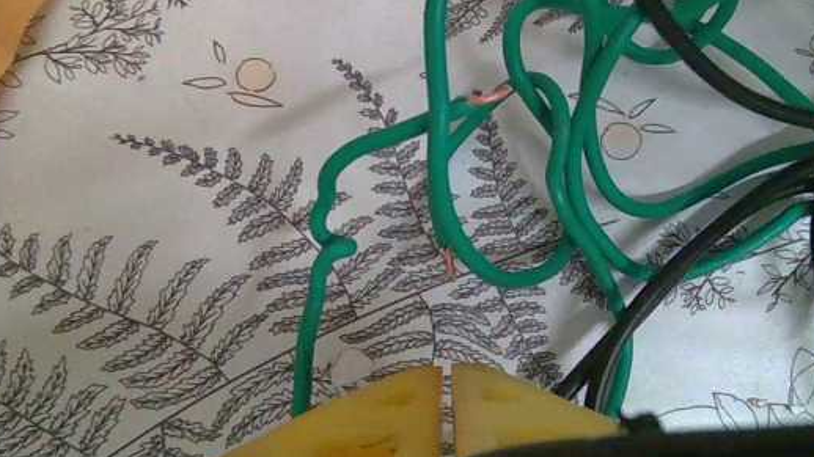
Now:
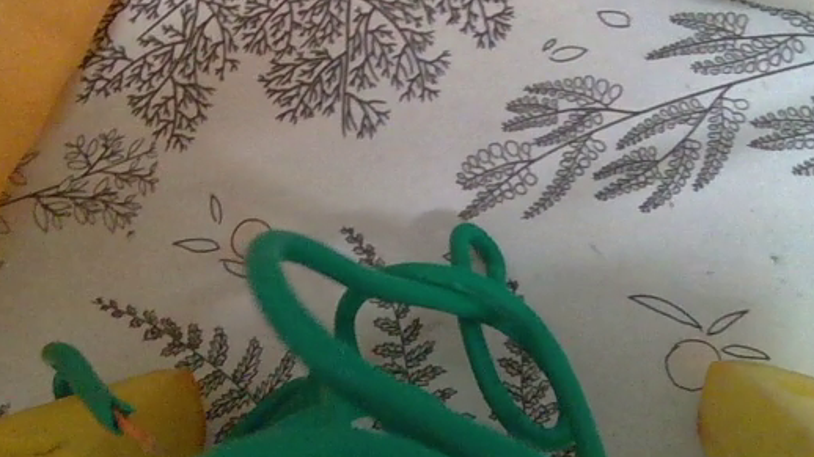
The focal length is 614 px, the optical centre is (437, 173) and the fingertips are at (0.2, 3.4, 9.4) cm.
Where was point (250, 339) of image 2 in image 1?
[261, 154]
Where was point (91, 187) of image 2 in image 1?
[100, 42]
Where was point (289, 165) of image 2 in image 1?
[281, 13]
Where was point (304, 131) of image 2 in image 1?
out of view
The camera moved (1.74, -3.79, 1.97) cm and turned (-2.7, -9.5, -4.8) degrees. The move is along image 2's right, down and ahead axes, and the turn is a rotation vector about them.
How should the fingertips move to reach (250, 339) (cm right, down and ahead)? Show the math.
In image 1: (261, 154)
Lens distortion: small
Corrected for the turn = (261, 154) rotated by (2.7, 9.5, 4.8) degrees = (370, 116)
Shift in y = 116 − 339 = -223 px
Pixels from centre = 116 − 173 = -57 px
Depth = (focal length × move down − pixels from centre × move ahead) ÷ shift = (614 × (-3.79) − (-57) × 1.97) ÷ (-223) = (-2327.06 − (-112.29)) ÷ (-223) = -2214.77 ÷ (-223) = 9.9 cm
Right of the camera = (x − centre x) × depth ÷ focal length = (250 − 437) × 9.9 ÷ 614 = -3.0 cm
Down from the camera = (y − centre y) × depth ÷ focal length = (339 − 173) × 9.9 ÷ 614 = 2.7 cm
Offset = (right, down, depth) − fingertips = (-3.0, 2.7, 9.9) − (0.2, 3.4, 9.4) = (-3.2, -0.7, 0.5) cm
Between the fingers? maybe
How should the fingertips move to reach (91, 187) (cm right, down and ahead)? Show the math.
In image 1: (100, 42)
Lens distortion: small
Corrected for the turn = (100, 42) rotated by (2.7, 9.5, 4.8) degrees = (232, 0)
Shift in y = 0 − 187 = -187 px
Pixels from centre = 0 − 173 = -173 px
Depth = (focal length × move down − pixels from centre × move ahead) ÷ shift = (614 × (-3.79) − (-173) × 1.97) ÷ (-187) = (-2327.06 − (-340.81)) ÷ (-187) = -1986.25 ÷ (-187) = 10.6 cm
Right of the camera = (x − centre x) × depth ÷ focal length = (91 − 437) × 10.6 ÷ 614 = -6.0 cm
Down from the camera = (y − centre y) × depth ÷ focal length = (187 − 173) × 10.6 ÷ 614 = 0.2 cm
Offset = (right, down, depth) − fingertips = (-6.0, 0.2, 10.6) − (0.2, 3.4, 9.4) = (-6.2, -3.2, 1.2) cm
Between the fingers? no
